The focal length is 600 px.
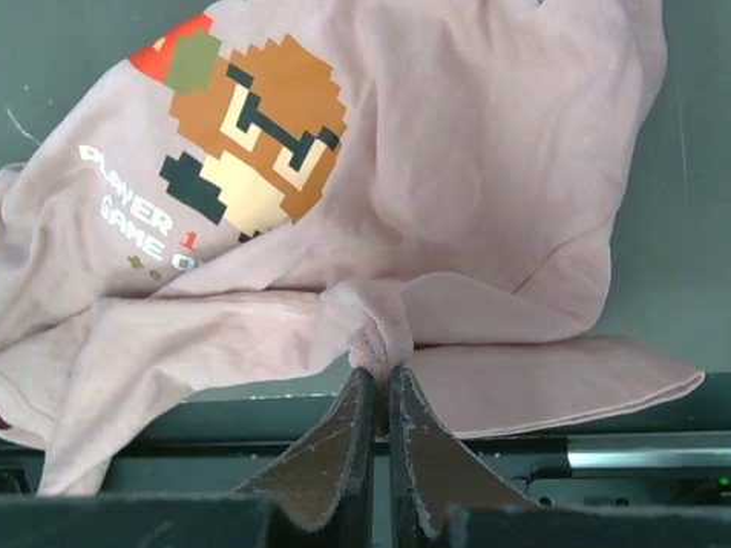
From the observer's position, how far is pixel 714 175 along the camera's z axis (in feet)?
0.867

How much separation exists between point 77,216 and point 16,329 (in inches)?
4.34

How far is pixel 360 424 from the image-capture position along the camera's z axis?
0.337 ft

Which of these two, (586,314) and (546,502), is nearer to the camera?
(586,314)

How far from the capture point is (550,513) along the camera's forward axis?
1.27 inches

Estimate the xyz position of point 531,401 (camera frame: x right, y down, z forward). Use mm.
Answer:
(58, 45, 207)

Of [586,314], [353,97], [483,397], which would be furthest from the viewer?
[353,97]

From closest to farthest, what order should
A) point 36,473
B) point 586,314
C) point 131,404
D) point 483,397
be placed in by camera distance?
1. point 483,397
2. point 586,314
3. point 131,404
4. point 36,473

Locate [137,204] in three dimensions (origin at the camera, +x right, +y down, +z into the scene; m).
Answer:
(-0.130, -0.040, 0.352)

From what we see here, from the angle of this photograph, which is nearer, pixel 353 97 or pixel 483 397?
pixel 483 397

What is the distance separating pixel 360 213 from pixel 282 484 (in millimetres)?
217

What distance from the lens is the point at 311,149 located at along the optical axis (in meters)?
0.294

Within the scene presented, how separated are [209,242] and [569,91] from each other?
206 mm

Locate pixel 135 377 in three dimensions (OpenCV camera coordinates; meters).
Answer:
(-0.145, 0.066, 0.385)

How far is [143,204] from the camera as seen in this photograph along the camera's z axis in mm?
349

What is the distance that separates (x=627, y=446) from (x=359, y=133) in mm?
213

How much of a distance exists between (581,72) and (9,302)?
378 millimetres

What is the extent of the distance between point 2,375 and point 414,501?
1.473 ft

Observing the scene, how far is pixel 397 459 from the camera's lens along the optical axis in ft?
0.299

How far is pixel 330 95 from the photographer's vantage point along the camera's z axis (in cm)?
27.9

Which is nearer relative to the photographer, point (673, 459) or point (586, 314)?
point (586, 314)

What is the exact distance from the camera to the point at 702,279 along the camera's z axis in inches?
10.85

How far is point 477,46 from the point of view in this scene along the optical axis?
0.249 metres
